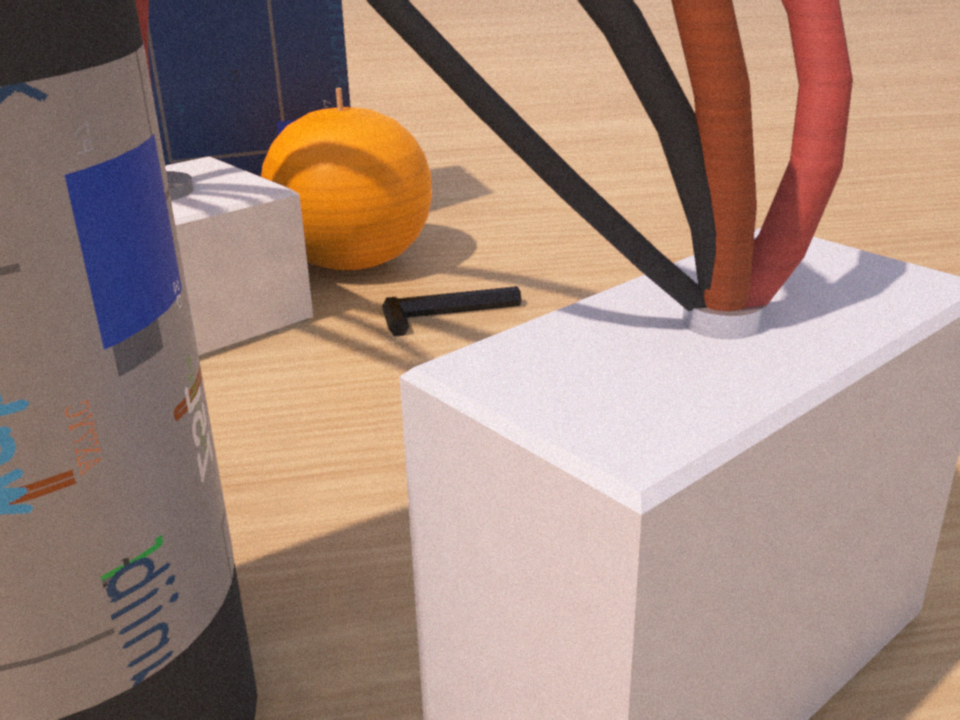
Query: Distance from camera to the hex key seen at x=445, y=305: does it exceed 20 centimetres?
[a] Yes [b] No
Result: [a]
Query: Find the depth of the spot at x=750, y=531.
[a] 11 centimetres [b] 16 centimetres
Result: [b]
Query: What's the distance to the spot at x=422, y=4 from the camera position?
[a] 144 centimetres [b] 239 centimetres [c] 86 centimetres
Result: [a]
Query: I need to know: is the spot at x=312, y=310 over 20 centimetres from the camera?
[a] No [b] Yes
Result: [b]
Query: From where this photo was taken, how far away is the spot at x=404, y=618?
[a] 13 centimetres [b] 18 centimetres [c] 35 centimetres [d] 25 centimetres
Result: [d]
Query: Between the spot at x=242, y=197 and the spot at x=783, y=142, which is further from where the shot was taken?
[a] the spot at x=783, y=142 [b] the spot at x=242, y=197
Result: [a]
Query: Tell me how far into the scene the spot at x=489, y=614 sits, measured from the camera.
[a] 18 centimetres [b] 9 centimetres
Result: [a]
